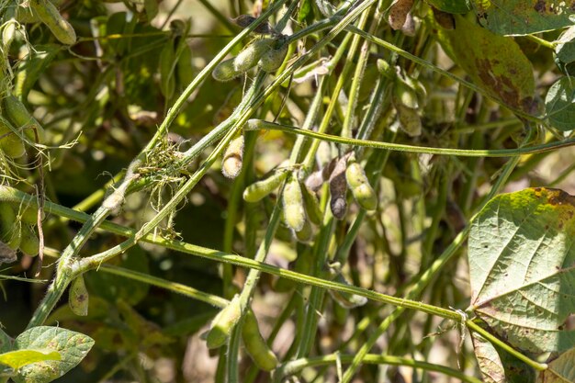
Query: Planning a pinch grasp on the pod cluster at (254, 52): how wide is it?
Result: About 1.4 inches.
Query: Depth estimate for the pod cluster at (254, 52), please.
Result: About 29.0 inches.
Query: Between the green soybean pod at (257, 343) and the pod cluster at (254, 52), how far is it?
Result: About 7.9 inches.
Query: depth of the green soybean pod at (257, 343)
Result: About 32.9 inches.
